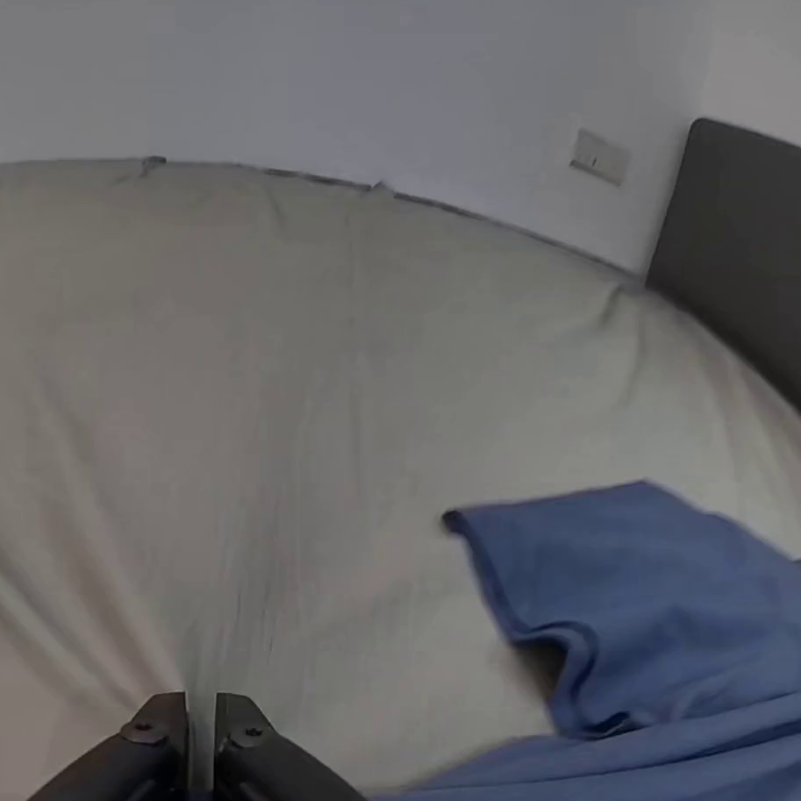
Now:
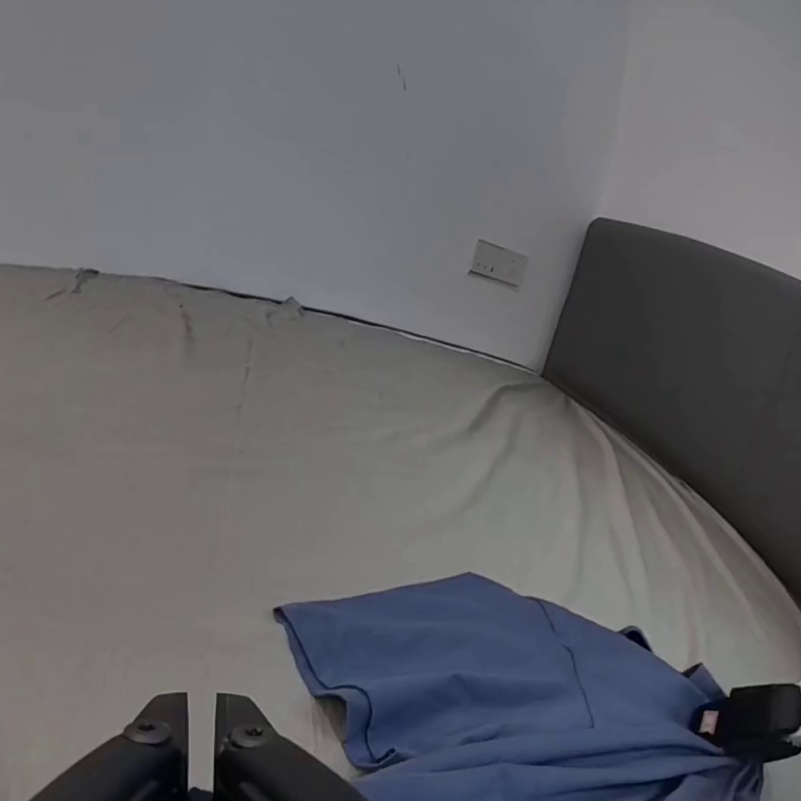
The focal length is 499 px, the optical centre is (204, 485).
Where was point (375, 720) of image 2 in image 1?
[596, 671]
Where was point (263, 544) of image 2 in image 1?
[413, 431]
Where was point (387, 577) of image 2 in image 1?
[563, 480]
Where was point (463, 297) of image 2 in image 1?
[564, 191]
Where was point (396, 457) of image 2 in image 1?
[535, 343]
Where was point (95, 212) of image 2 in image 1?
[157, 97]
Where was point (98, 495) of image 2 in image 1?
[193, 369]
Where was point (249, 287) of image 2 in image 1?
[333, 172]
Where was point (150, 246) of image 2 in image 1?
[221, 129]
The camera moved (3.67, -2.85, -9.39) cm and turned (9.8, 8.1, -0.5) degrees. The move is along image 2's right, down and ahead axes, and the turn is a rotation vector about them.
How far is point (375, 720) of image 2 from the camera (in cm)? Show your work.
Same point in image 1: (596, 671)
Lens distortion: too large to triangulate
Depth ≈ 24.8 cm
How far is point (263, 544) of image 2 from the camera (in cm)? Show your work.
Same point in image 1: (413, 431)
Lens distortion: too large to triangulate
Depth ≈ 38.7 cm
